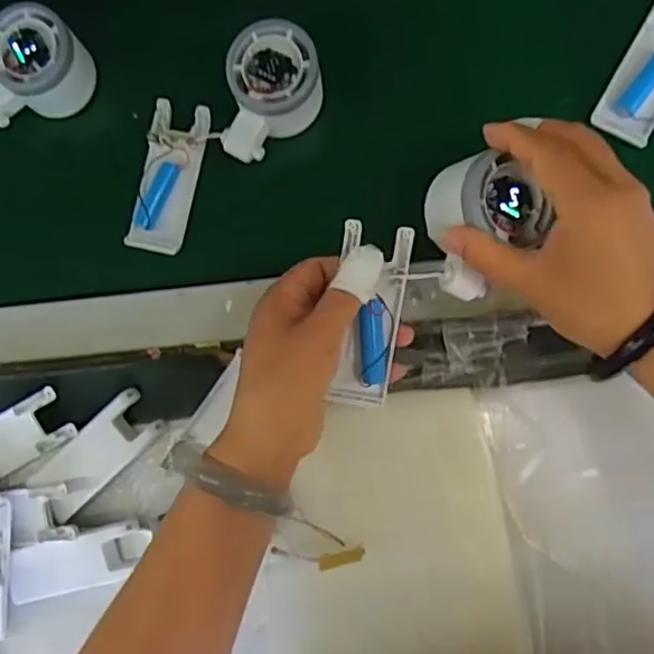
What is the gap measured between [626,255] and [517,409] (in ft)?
0.51

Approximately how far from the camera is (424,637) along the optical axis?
17.42 inches

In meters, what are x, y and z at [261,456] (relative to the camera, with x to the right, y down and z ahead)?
(-0.034, 0.067, 0.332)

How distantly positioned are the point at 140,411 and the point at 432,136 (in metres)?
0.34

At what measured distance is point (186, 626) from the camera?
314 millimetres

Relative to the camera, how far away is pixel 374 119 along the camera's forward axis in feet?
1.89

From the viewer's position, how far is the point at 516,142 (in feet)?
1.14

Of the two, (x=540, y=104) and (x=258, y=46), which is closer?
(x=258, y=46)

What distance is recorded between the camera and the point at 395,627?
0.45m

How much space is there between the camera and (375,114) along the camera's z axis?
22.68 inches

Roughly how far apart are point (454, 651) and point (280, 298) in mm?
274

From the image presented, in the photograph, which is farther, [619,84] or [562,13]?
[562,13]

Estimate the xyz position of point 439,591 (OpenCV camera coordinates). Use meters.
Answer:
(0.078, 0.183, 0.445)

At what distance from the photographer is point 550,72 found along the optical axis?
0.55 metres

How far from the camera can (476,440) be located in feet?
1.45

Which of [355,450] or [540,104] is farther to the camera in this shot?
[540,104]

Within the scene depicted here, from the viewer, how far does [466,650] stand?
43.8cm

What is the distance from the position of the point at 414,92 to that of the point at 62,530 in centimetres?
44.4

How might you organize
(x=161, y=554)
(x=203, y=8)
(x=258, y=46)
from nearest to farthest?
(x=161, y=554) < (x=258, y=46) < (x=203, y=8)

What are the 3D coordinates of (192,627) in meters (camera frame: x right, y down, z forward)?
(-0.068, 0.151, 0.318)

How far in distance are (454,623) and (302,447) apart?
195 mm

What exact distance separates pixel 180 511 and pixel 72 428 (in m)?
0.17

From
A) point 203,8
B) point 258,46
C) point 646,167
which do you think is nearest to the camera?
point 258,46
